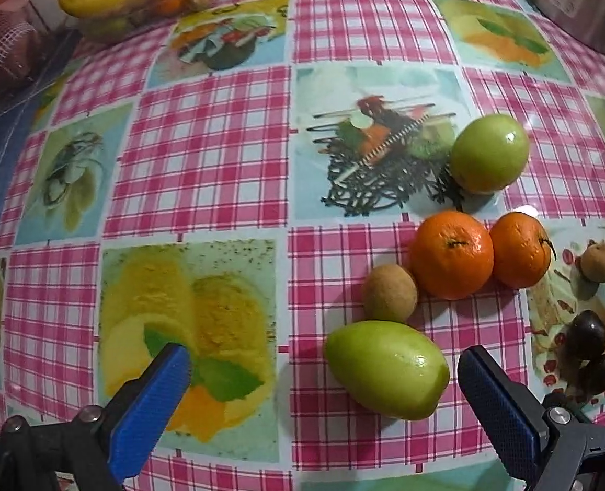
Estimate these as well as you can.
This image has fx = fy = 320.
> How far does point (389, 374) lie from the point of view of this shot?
10.7 cm
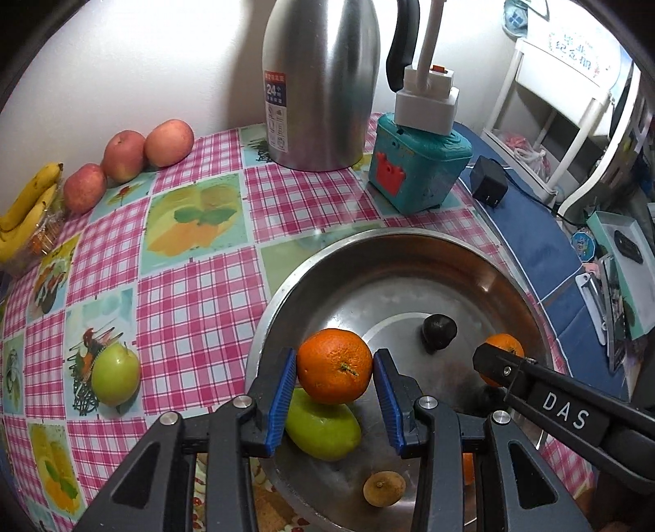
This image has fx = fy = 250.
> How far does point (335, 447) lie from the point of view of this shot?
11.9 cm
